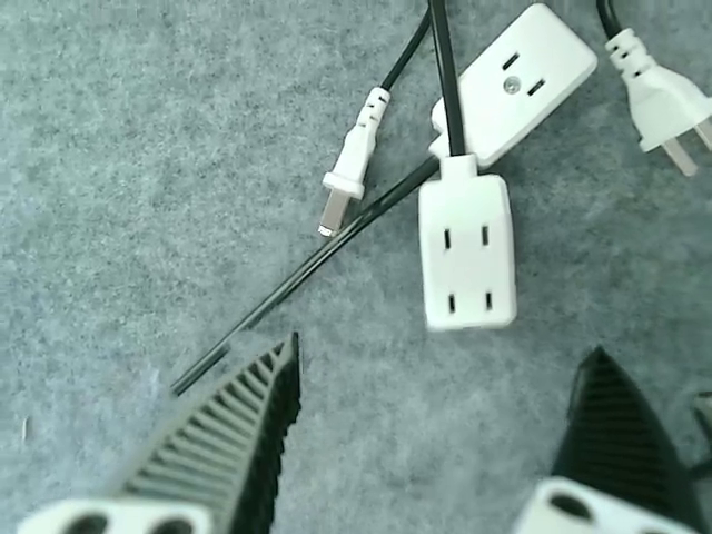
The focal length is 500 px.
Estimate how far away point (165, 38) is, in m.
0.200
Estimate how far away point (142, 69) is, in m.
0.200
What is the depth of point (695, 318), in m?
0.178
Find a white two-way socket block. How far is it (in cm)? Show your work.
Pixel: (467, 261)
Edge pixels: (461, 157), (472, 326)
Size in pixels = √((472 - 461)² + (326 - 157)²) = 169 px
Actual size ≈ 5.6 cm
Distance = focal length · actual size / size in pixels = 500 · 5.6 / 169 = 16.6 cm
